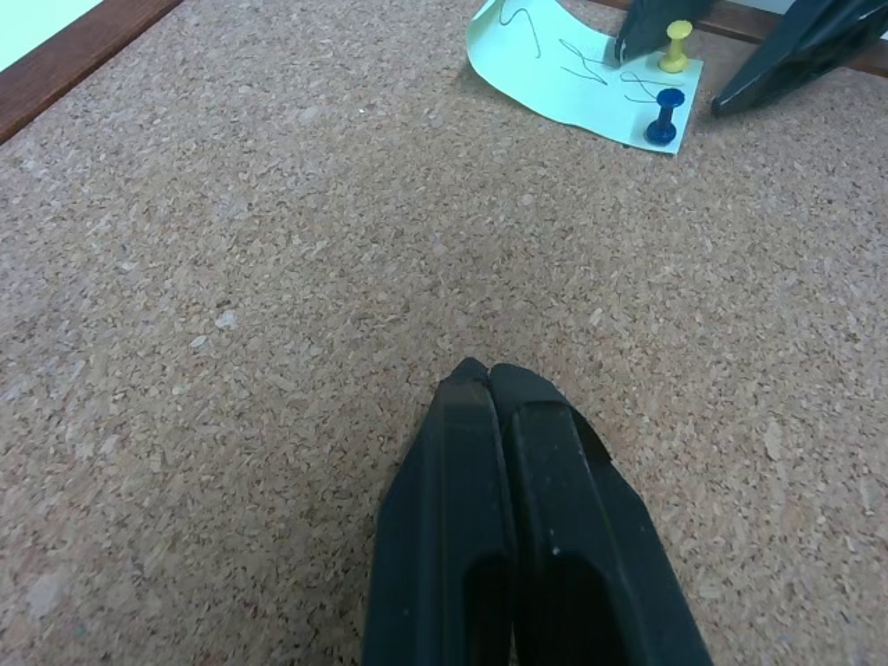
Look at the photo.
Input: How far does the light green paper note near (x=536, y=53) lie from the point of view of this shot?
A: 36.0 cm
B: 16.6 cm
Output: B: 16.6 cm
